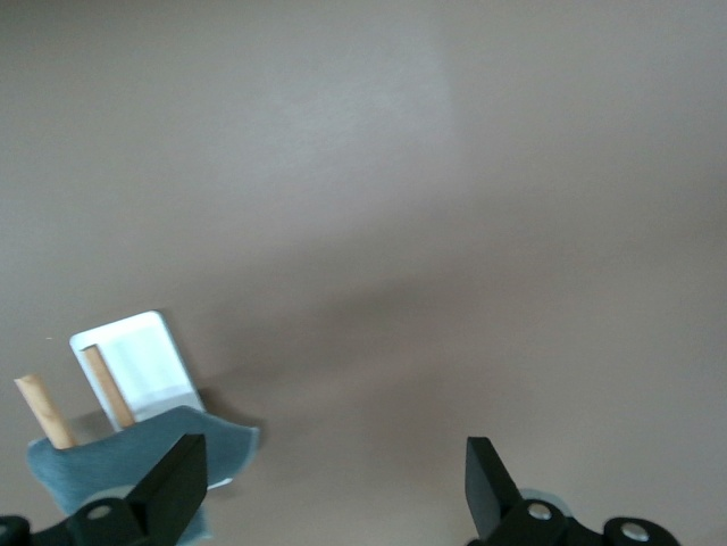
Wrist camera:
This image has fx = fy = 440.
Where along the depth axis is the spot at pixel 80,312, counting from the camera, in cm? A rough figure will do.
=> 50 centimetres.
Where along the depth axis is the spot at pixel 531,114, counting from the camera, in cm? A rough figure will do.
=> 48 centimetres.
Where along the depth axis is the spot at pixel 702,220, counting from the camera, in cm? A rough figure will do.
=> 52 centimetres.
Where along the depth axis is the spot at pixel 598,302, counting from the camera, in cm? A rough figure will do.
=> 54 centimetres.
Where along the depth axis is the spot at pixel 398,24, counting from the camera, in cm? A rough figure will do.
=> 44 centimetres.
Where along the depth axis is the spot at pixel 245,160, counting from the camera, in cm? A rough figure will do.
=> 47 centimetres.
